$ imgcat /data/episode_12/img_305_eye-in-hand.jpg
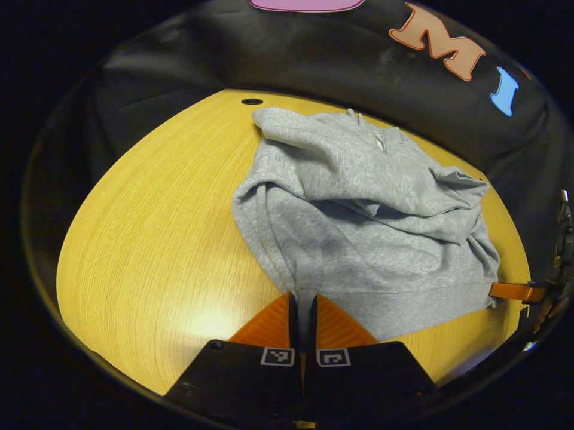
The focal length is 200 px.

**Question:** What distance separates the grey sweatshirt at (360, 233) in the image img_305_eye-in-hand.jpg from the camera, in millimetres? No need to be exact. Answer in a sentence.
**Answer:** Along the camera's viewing axis, the grey sweatshirt at (360, 233) in the image img_305_eye-in-hand.jpg is 184 millimetres out.

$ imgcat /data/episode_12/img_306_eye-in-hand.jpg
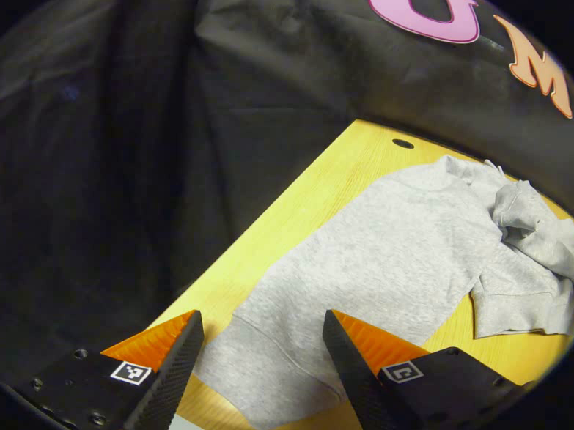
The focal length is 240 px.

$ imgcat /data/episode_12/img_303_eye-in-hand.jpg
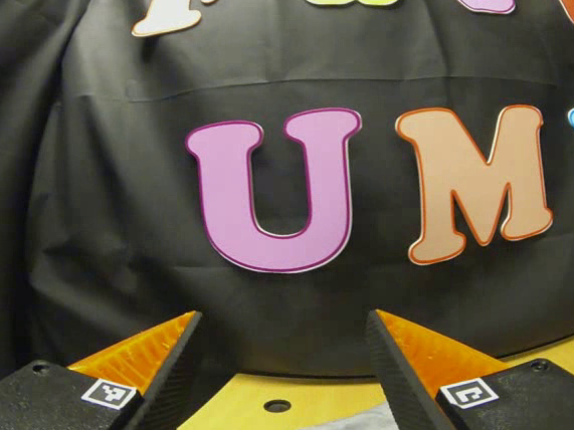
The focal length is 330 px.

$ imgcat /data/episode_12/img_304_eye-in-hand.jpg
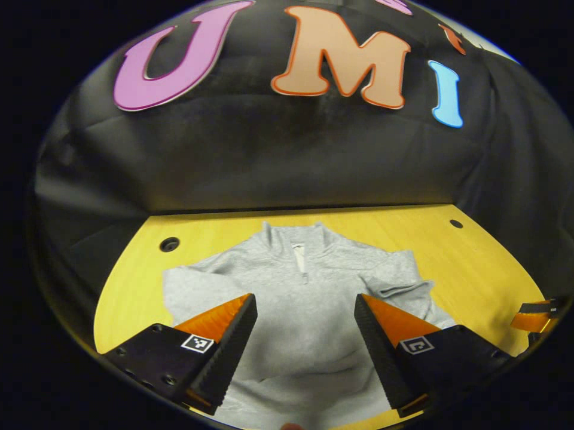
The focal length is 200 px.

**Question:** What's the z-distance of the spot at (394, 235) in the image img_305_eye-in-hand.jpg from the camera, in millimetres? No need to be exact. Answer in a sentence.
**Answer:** From where the picture was taken, the spot at (394, 235) in the image img_305_eye-in-hand.jpg is about 188 millimetres away.

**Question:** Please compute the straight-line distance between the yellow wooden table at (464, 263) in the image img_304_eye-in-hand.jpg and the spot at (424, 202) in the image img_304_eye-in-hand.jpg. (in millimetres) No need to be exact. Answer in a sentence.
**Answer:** The yellow wooden table at (464, 263) in the image img_304_eye-in-hand.jpg and the spot at (424, 202) in the image img_304_eye-in-hand.jpg are 297 millimetres apart.

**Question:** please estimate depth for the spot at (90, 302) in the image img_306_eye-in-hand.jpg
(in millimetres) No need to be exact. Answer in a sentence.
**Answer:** The spot at (90, 302) in the image img_306_eye-in-hand.jpg appears at a camera distance of 381 millimetres.

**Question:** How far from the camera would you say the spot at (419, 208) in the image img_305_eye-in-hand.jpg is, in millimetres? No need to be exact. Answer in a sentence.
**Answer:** Seen from the camera, the spot at (419, 208) in the image img_305_eye-in-hand.jpg lies at a depth of 183 millimetres.

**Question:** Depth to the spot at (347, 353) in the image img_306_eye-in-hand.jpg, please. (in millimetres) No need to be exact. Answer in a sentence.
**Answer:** From the lens, the spot at (347, 353) in the image img_306_eye-in-hand.jpg is about 92 millimetres away.

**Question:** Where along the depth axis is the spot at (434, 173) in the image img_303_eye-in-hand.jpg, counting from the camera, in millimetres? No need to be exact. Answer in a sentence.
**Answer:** Looking through the camera, the spot at (434, 173) in the image img_303_eye-in-hand.jpg is about 527 millimetres away.

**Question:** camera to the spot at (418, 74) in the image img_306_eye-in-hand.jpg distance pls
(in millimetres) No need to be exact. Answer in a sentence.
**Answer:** Looking through the camera, the spot at (418, 74) in the image img_306_eye-in-hand.jpg is about 415 millimetres away.

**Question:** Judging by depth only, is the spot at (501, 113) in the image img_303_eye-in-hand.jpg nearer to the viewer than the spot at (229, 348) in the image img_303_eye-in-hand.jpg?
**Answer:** yes

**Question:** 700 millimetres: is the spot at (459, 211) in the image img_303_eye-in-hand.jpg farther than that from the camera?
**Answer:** no

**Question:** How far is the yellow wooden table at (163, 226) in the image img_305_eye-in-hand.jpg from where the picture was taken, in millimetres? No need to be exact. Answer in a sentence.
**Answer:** The depth at the yellow wooden table at (163, 226) in the image img_305_eye-in-hand.jpg is 165 millimetres.

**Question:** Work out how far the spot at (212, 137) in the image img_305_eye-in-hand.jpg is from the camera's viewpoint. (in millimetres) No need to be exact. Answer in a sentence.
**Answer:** The depth at the spot at (212, 137) in the image img_305_eye-in-hand.jpg is 265 millimetres.

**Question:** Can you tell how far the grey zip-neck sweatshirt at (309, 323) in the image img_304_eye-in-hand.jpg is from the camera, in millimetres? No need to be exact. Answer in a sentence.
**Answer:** The range from the camera to the grey zip-neck sweatshirt at (309, 323) in the image img_304_eye-in-hand.jpg is 211 millimetres.

